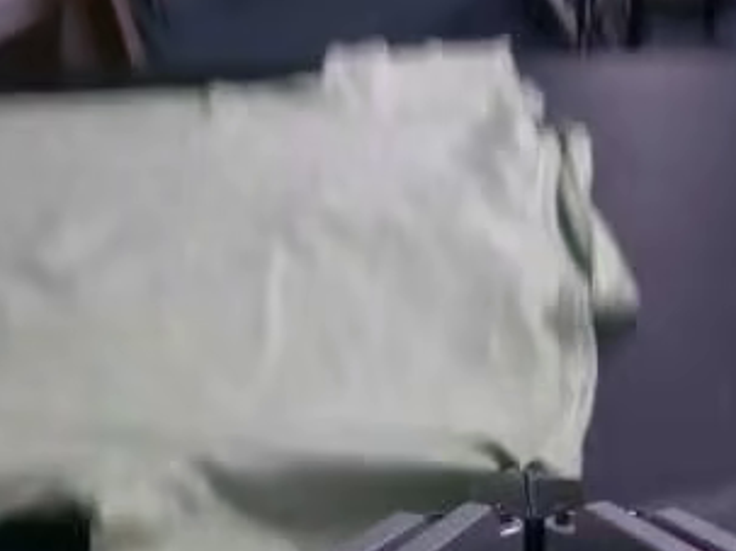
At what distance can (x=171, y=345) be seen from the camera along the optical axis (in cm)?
40.8

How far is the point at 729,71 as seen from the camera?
63.3 centimetres

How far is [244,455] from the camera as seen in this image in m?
0.326

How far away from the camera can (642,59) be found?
674 mm

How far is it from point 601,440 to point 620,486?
0.084 ft

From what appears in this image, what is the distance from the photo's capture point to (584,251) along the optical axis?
42.9cm

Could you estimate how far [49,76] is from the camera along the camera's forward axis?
79.3 centimetres

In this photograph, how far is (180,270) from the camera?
46.4 centimetres

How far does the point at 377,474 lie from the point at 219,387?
0.346 feet

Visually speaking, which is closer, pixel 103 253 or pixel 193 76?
pixel 103 253

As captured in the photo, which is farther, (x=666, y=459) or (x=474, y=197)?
(x=474, y=197)

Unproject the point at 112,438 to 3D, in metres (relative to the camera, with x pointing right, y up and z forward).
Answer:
(-0.107, -0.070, 0.358)

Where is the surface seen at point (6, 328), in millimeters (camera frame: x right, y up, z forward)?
(-182, -28, 438)

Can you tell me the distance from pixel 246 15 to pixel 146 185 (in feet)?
11.751

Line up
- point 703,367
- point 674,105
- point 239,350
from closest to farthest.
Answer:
1. point 703,367
2. point 239,350
3. point 674,105

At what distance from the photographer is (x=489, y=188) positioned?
0.494 metres

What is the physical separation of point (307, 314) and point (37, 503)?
0.485 feet

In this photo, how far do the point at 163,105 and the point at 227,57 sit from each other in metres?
2.876

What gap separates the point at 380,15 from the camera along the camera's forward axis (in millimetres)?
3738

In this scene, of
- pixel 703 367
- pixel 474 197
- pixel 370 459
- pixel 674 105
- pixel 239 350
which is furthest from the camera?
pixel 674 105

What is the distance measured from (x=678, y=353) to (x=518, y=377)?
80 mm

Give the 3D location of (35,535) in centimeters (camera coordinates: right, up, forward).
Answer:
(-12.8, -10.2, 33.0)

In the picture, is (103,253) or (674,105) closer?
(103,253)
